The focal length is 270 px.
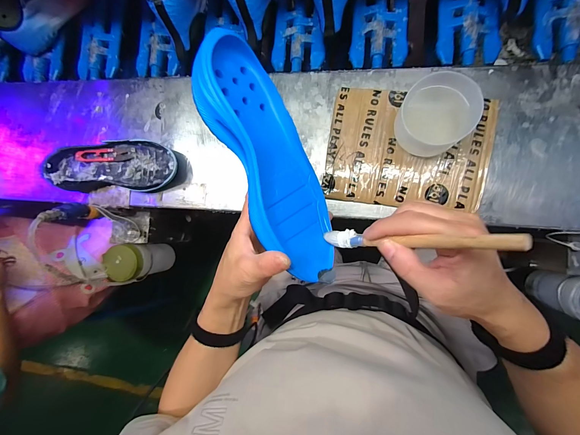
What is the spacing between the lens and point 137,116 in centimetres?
51.4

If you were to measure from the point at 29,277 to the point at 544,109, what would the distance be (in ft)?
3.568

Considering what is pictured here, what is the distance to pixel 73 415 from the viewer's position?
56.31 inches

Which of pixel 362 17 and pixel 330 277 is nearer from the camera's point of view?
pixel 330 277

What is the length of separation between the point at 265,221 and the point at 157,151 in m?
0.328

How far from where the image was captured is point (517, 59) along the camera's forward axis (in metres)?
0.518

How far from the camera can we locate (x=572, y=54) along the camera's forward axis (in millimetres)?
417

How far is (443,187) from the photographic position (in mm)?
404

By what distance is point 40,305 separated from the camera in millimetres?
649

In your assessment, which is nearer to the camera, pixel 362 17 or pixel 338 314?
pixel 338 314

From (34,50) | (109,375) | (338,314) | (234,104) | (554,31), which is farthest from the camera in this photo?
(109,375)

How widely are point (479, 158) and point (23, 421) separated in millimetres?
2103

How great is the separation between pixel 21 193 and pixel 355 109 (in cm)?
67.0

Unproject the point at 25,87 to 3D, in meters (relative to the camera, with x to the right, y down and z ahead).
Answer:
(-0.545, -0.267, 0.564)

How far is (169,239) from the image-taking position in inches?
25.06

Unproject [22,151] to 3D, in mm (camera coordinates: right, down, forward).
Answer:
(-535, -132, 547)

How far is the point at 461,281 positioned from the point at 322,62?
1.431 feet

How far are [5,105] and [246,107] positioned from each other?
0.632 m

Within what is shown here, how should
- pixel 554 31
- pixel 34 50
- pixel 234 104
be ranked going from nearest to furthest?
1. pixel 234 104
2. pixel 554 31
3. pixel 34 50

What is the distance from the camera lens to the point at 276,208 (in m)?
0.285

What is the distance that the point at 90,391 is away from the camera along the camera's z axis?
4.788 feet

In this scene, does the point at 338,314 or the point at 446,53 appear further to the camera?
the point at 446,53

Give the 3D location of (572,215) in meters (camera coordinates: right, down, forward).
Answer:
(0.403, -0.004, 0.391)
